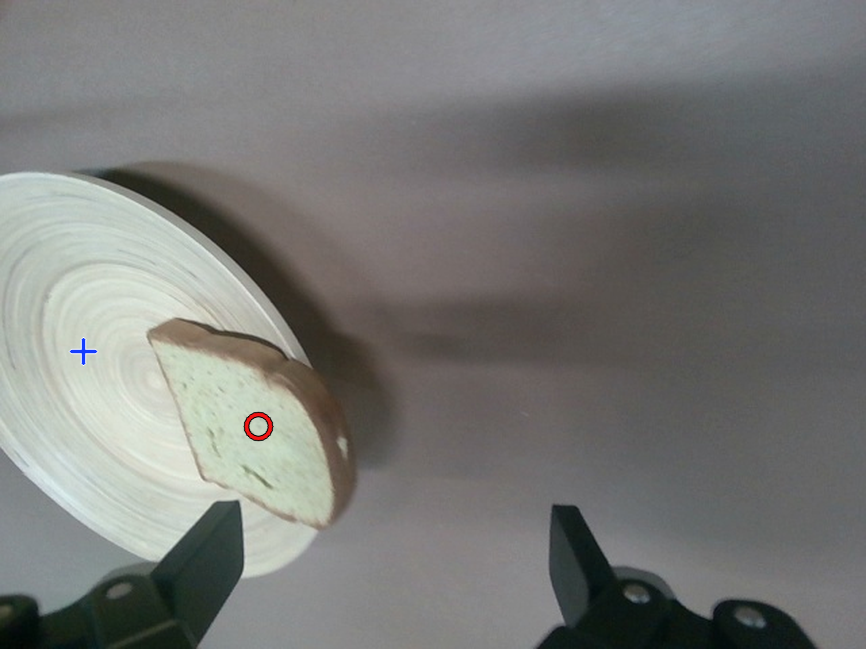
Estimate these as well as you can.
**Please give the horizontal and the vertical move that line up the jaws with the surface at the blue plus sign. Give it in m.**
Left: 0.24 m, then up: 0.02 m.

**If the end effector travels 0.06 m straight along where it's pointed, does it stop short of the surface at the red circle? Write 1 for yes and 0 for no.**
1

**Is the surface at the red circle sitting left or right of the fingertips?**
Left.

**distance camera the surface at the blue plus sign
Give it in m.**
0.37 m.

